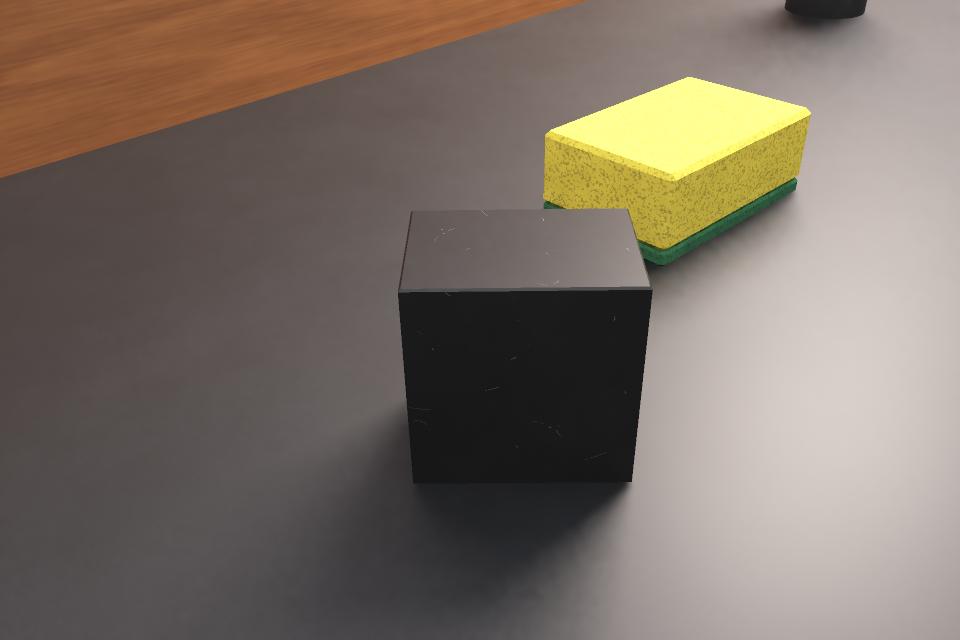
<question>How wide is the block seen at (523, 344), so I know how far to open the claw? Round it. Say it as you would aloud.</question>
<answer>two inches</answer>
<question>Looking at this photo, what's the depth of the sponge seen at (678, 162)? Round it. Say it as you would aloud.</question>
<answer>twelve inches</answer>
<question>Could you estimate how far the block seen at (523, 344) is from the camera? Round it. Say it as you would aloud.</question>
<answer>eight inches</answer>
